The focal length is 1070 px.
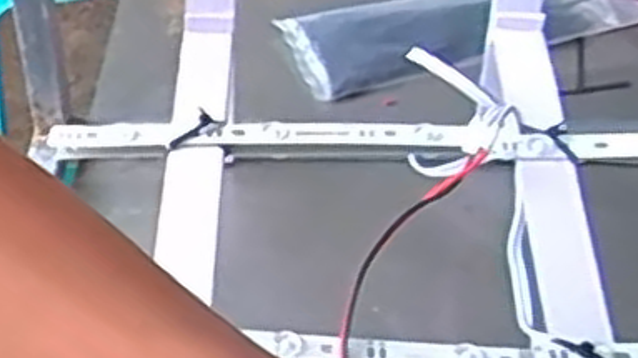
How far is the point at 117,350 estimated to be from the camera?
22.0 centimetres

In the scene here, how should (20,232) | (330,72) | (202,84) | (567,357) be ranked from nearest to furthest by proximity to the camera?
(20,232)
(567,357)
(202,84)
(330,72)

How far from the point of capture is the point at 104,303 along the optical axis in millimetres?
221

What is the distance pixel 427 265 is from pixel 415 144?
10.9cm

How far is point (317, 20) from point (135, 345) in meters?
0.597

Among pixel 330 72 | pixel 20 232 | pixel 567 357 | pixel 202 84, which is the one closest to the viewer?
pixel 20 232

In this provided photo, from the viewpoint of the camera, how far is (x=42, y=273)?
0.713 ft

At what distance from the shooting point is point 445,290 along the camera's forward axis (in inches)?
24.53

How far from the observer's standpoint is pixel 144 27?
82.2cm

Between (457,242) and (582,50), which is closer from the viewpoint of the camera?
(457,242)

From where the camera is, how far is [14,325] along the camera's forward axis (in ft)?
0.714

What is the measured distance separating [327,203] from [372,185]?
3.4cm

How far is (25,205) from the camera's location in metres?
0.222

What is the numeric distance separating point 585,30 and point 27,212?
0.642 meters

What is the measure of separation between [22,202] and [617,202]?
1.771ft

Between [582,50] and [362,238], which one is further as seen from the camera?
[582,50]

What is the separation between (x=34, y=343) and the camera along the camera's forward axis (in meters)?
0.218

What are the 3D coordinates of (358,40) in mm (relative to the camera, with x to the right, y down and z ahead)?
(29, -100, 774)

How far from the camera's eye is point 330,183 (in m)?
0.672

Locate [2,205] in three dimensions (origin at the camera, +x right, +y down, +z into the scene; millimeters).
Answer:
(-65, 5, 219)

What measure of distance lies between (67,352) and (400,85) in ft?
1.759

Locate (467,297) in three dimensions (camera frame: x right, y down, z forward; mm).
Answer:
(85, 68, 612)

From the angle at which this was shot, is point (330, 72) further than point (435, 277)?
Yes
